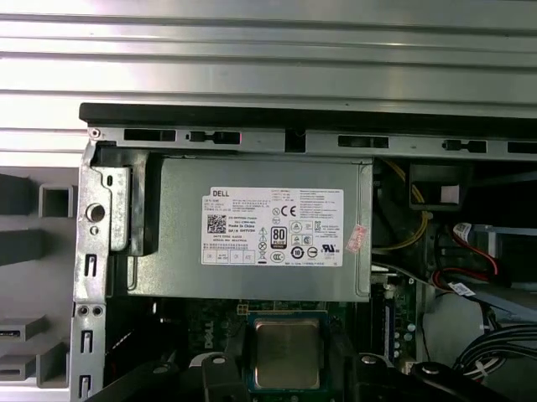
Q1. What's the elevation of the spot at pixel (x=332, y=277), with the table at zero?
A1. 15.3 cm.

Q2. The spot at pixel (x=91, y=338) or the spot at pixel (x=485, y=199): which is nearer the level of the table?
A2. The spot at pixel (x=485, y=199).

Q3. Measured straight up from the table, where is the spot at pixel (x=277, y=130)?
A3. 16.5 cm.

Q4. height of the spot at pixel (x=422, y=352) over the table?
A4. 0.0 cm.

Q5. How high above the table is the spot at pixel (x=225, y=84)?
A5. 0.0 cm.

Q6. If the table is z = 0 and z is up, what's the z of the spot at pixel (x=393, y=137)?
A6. 16.5 cm.

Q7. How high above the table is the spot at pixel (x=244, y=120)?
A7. 16.9 cm.

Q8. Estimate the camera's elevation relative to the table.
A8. 33.7 cm.

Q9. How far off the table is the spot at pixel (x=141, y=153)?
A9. 16.5 cm.

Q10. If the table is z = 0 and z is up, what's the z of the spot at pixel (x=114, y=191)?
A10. 16.7 cm.

